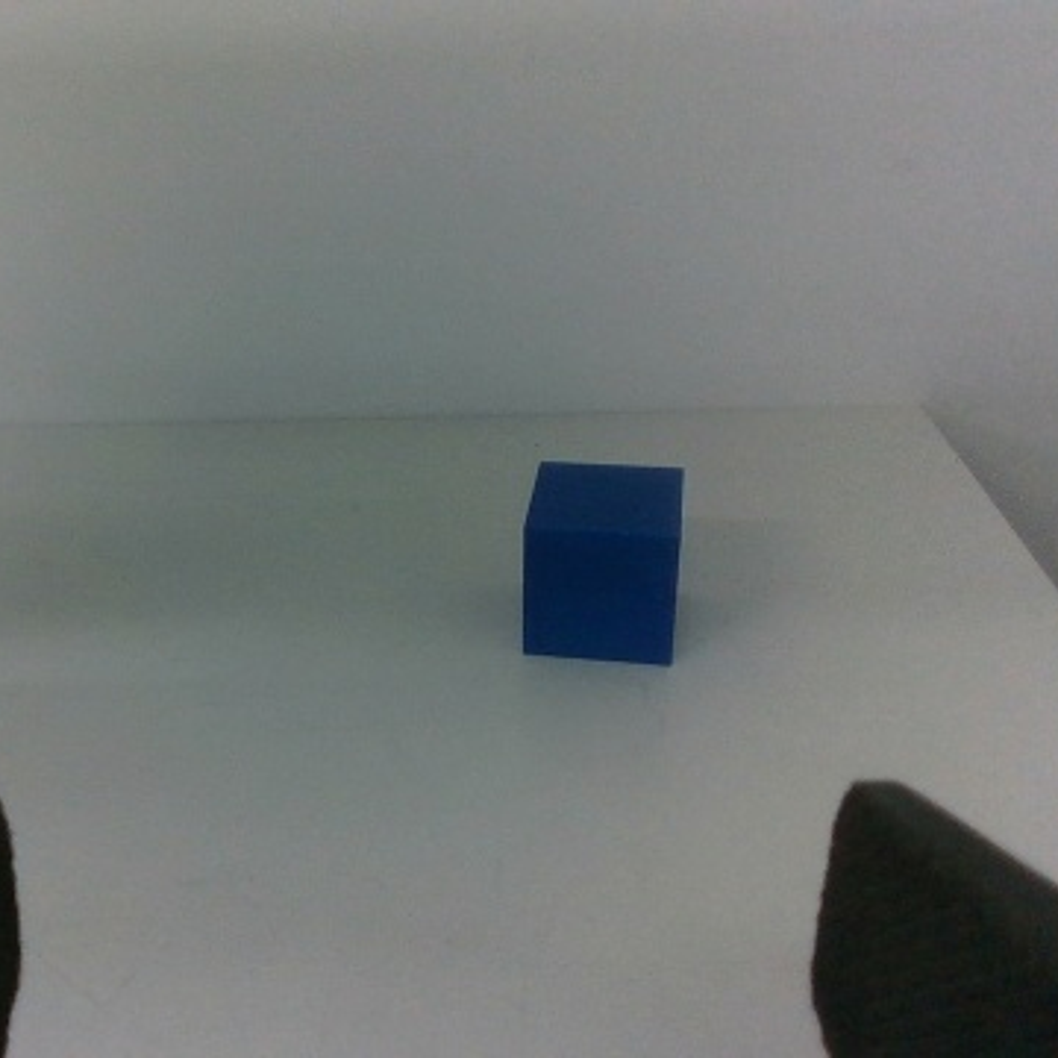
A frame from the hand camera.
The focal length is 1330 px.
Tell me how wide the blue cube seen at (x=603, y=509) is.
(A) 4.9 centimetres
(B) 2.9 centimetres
A
